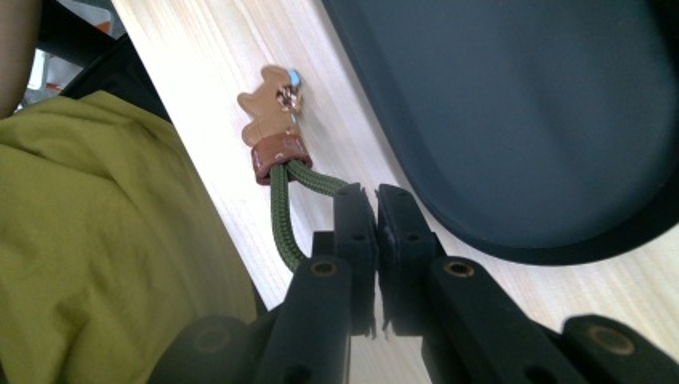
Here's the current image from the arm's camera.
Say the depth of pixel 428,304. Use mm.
It's roughly 75 mm from the lens.
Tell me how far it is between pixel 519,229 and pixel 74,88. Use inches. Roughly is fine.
Roughly 20 in.
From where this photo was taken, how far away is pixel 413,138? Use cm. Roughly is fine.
Maybe 21 cm.
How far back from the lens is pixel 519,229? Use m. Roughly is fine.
0.20 m, roughly.
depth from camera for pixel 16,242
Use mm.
Close to 274 mm.
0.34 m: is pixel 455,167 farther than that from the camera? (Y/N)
N
